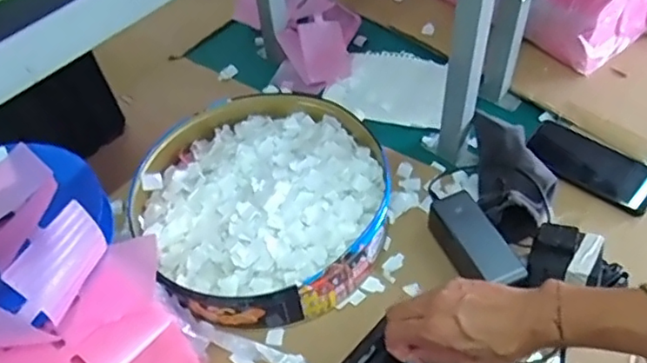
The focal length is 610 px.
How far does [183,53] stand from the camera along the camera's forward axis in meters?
0.97

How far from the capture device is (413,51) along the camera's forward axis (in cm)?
94.2

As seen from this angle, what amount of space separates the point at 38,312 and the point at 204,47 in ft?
1.94

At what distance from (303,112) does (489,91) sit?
0.28 m

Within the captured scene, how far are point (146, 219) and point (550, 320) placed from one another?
475 mm

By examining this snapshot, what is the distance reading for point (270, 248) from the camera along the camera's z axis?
0.67m

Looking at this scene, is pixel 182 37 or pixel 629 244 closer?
pixel 629 244

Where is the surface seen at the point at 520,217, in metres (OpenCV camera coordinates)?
(0.227, 0.042, 0.698)

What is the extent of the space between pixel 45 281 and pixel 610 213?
63.2 cm

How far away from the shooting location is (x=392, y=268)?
2.336 ft

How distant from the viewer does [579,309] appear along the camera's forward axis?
0.46 metres

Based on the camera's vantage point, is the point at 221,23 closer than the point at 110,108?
No

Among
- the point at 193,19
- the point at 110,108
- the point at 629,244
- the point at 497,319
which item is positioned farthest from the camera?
the point at 193,19

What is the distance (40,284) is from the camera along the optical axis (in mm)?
511

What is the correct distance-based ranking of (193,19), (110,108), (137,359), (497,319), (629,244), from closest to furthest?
(497,319), (137,359), (629,244), (110,108), (193,19)

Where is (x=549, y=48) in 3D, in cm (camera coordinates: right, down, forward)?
(33.4, -19.7, 89.5)

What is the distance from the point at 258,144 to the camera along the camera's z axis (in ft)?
2.55

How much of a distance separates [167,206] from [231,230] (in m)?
0.10

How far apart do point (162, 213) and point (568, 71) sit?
604 millimetres

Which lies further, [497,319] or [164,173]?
[164,173]

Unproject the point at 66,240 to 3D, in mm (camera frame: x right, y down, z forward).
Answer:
(-227, 52, 535)

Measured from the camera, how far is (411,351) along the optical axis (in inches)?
21.23

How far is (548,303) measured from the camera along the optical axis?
1.561 ft
